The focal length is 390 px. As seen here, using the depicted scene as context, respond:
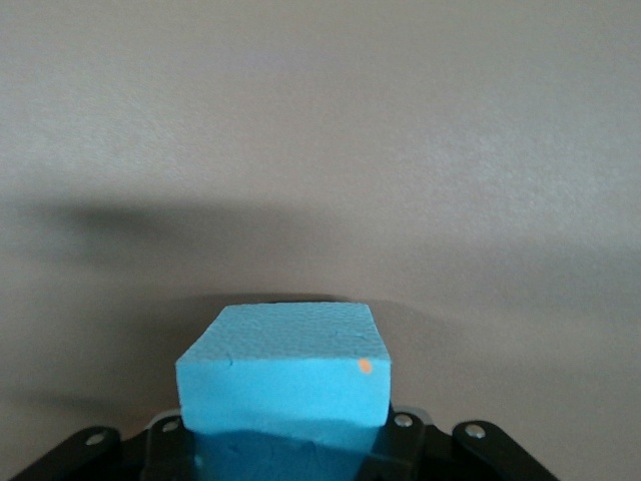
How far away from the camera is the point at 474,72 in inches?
6.77

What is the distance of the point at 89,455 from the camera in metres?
0.099

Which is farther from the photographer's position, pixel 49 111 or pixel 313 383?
pixel 49 111

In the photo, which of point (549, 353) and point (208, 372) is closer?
point (208, 372)

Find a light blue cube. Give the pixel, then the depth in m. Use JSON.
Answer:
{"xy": [284, 377], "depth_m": 0.101}

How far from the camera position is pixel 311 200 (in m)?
0.180

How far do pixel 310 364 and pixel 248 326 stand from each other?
38mm

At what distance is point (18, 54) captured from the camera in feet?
0.593

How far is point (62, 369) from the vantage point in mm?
197

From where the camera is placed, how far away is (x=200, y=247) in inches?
7.30

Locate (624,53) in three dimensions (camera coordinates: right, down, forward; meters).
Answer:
(0.132, -0.082, 0.168)

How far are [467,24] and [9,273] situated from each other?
249 millimetres

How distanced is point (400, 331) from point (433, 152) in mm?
85

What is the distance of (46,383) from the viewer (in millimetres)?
199

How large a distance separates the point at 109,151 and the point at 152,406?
0.421 feet

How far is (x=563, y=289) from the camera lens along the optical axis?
0.180 metres

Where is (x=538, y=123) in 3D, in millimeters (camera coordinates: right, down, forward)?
(97, -53, 173)
